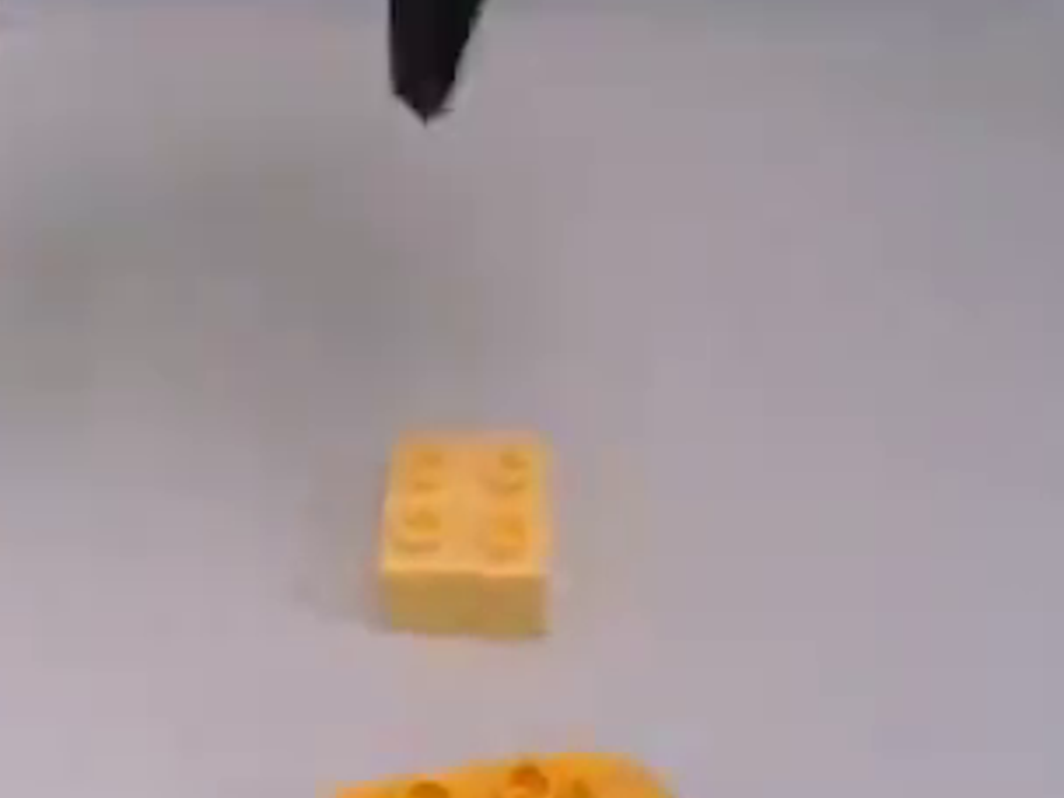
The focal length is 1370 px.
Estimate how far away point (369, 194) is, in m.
0.376
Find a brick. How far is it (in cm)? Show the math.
Pixel: (463, 537)
Opposite edges: (463, 435), (463, 635)
Size in pixels = 635 − 435 = 200 px
True size ≈ 4.0 cm
Depth = focal length × true size ÷ size in pixels = 1370 × 4.0 ÷ 200 = 27.4 cm
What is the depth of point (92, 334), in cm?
33.9
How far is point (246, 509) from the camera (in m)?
0.294
